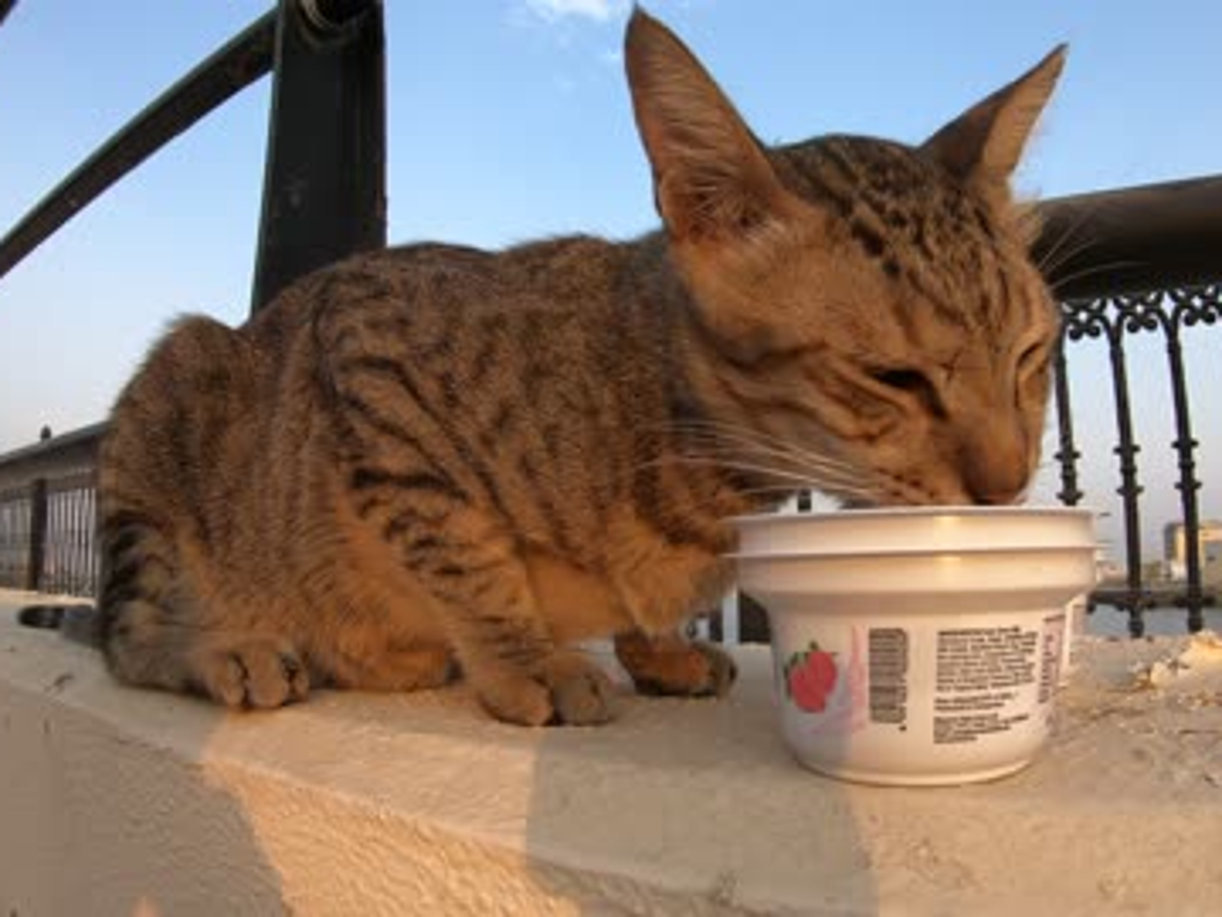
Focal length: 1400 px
Determine whether the white plastic tub or the point at (762, 446) is closer to the camera.
The white plastic tub.
The point at (996, 558) and the point at (779, 300): which one is nearer to the camera?
The point at (996, 558).
What's the depth of the point at (582, 480) in this frame?
21.4 inches.
dist the point at (762, 446) to the white plastic tub seen at (918, 633)?
6.7 inches.
